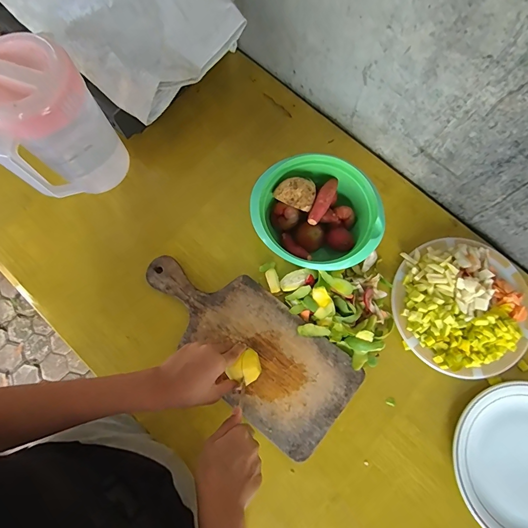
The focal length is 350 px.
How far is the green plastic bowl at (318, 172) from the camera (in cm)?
56.8
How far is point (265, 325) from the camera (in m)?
0.54
